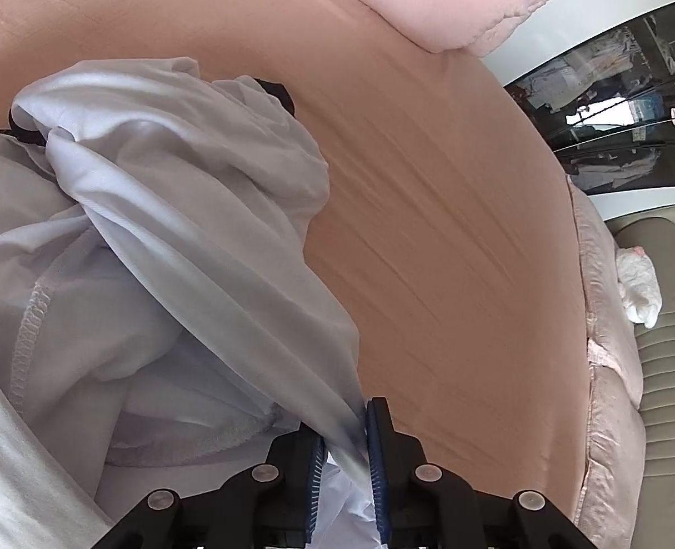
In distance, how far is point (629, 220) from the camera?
0.979 metres

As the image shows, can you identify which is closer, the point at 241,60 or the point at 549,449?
the point at 241,60

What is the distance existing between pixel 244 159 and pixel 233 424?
133mm

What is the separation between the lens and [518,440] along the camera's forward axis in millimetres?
317

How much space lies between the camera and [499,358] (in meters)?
0.331

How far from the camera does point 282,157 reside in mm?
211

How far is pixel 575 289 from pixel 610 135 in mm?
1450

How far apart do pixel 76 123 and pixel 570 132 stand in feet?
6.593

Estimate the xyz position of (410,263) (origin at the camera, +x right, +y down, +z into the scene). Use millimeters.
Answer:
(61, -10, 287)

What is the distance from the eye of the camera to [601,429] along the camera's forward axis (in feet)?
1.573

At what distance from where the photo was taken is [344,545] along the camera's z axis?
148mm

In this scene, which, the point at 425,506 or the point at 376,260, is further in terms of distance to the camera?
the point at 376,260

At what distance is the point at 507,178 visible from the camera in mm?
509

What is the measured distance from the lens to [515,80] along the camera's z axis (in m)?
1.338

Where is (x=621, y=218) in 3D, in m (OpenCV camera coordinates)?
(1.120, -0.271, 1.018)

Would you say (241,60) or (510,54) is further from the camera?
(510,54)

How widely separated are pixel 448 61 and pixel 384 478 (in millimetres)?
716

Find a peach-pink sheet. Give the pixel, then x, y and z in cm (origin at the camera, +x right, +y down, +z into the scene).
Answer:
(460, 271), at (12.3, -0.5, 33.1)
